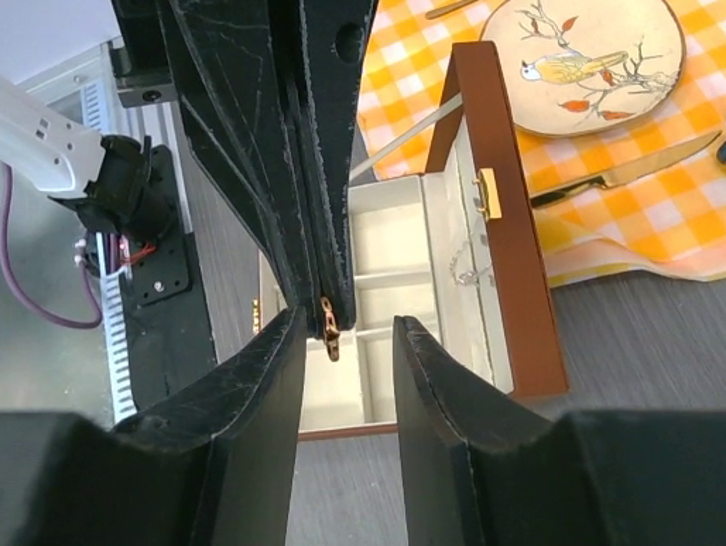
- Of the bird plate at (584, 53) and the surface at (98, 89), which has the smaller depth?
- The bird plate at (584, 53)
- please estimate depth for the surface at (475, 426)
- ~7.6 cm
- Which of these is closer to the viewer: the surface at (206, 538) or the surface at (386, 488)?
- The surface at (206, 538)
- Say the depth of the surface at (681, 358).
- ~47.1 cm
